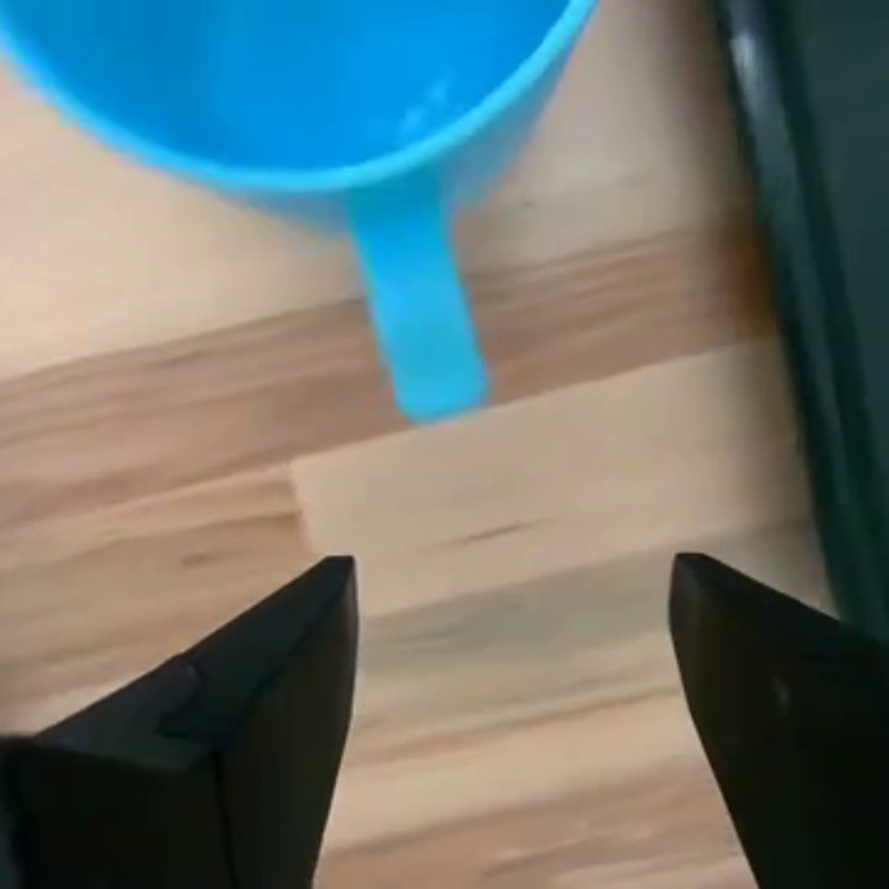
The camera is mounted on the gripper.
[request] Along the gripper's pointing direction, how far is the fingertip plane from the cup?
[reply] 99 millimetres
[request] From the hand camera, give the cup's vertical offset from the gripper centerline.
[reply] 67 millimetres up
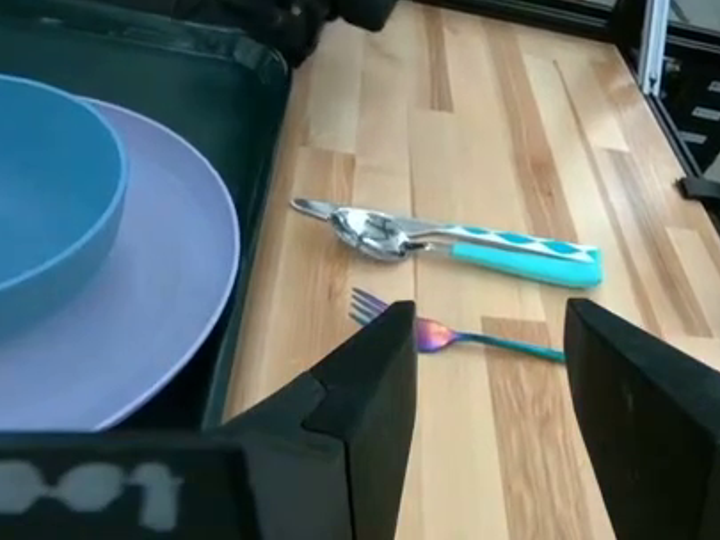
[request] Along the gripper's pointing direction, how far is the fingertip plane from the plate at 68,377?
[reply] 136 millimetres
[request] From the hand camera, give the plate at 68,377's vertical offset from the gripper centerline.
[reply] 106 millimetres down
